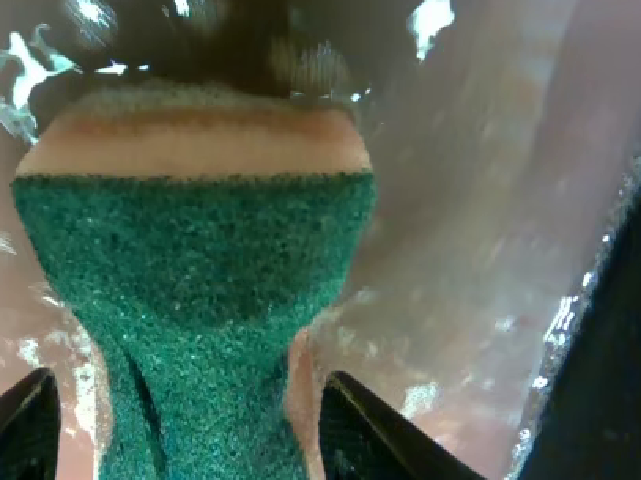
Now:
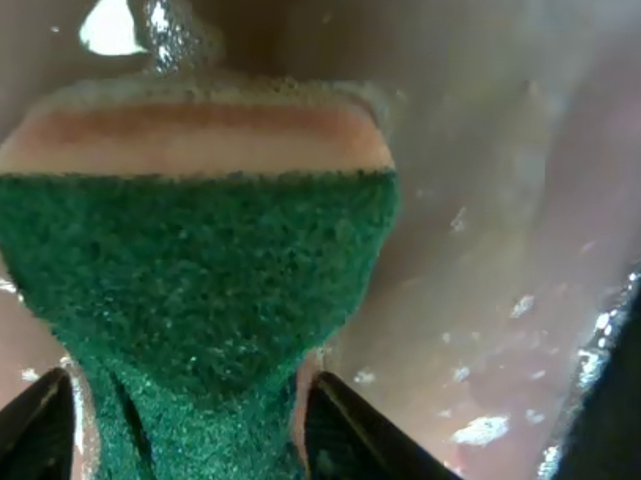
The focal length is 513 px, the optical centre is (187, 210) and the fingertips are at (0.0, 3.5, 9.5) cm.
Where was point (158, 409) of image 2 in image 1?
[167, 385]
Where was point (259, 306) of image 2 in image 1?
[256, 290]
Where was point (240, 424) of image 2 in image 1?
[239, 396]
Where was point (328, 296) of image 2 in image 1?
[315, 281]
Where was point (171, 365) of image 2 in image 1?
[178, 343]
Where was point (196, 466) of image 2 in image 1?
[200, 436]
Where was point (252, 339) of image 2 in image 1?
[250, 319]
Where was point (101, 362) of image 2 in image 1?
[116, 341]
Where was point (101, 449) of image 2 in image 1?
[114, 424]
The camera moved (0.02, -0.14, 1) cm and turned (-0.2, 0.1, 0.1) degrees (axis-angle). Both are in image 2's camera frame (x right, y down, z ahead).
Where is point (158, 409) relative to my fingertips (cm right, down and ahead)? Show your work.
In image 1: (167, 385)
Lens distortion: small
Without the rotation = (167, 385) rotated by (0.2, -0.1, -0.1) degrees = (166, 383)
Shift in y = 383 − 409 = -26 px
Pixels from centre = 383 − 210 = 173 px
Depth = (focal length × move down − pixels from centre × move ahead) / shift = (513 × (-0.14) − 173 × 1) / (-26) = (-71.82 − 173) / (-26) = -244.82 / (-26) = 9.4 cm
Right of the camera = (x − centre x) × depth / focal length = (158 − 187) × 9.4 / 513 = -0.5 cm
Down from the camera = (y − centre y) × depth / focal length = (409 − 210) × 9.4 / 513 = 3.6 cm
From the fingertips = (right, down, depth) − fingertips = (-0.5, 3.6, 9.4) − (0.0, 3.5, 9.5) = (-0.5, 0.1, -0.1) cm
Between the fingers? yes
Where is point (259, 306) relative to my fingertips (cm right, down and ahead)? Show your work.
In image 1: (256, 290)
Lens distortion: small
Without the rotation = (256, 290) rotated by (0.2, -0.1, -0.1) degrees = (255, 288)
Shift in y = 288 − 306 = -18 px
Pixels from centre = 288 − 210 = 78 px
Depth = (focal length × move down − pixels from centre × move ahead) / shift = (513 × (-0.14) − 78 × 1) / (-18) = (-71.82 − 78) / (-18) = -149.82 / (-18) = 8.3 cm
Right of the camera = (x − centre x) × depth / focal length = (259 − 187) × 8.3 / 513 = 1.2 cm
Down from the camera = (y − centre y) × depth / focal length = (306 − 210) × 8.3 / 513 = 1.6 cm
From the fingertips = (right, down, depth) − fingertips = (1.2, 1.6, 8.3) − (0.0, 3.5, 9.5) = (1.2, -1.9, -1.2) cm
Between the fingers? no
